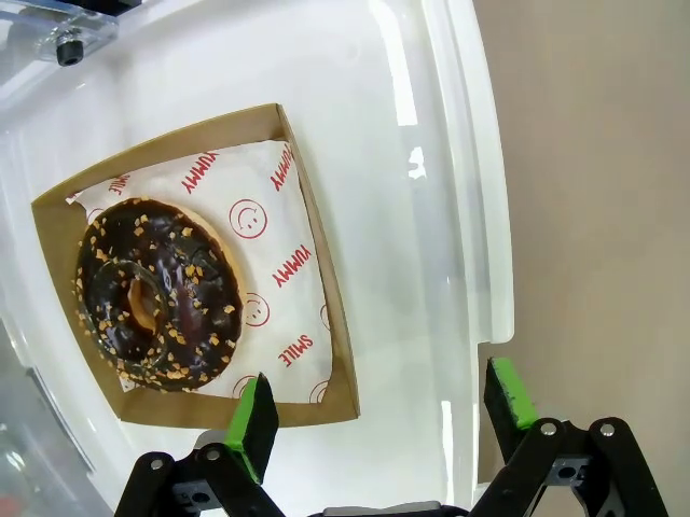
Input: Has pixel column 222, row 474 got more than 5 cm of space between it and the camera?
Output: yes
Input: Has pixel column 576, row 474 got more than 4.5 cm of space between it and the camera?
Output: yes
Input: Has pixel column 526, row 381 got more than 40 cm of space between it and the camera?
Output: no
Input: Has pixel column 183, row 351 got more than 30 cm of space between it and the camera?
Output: no
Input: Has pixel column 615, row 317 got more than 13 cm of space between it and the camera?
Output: yes
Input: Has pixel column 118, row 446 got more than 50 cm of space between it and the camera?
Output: no
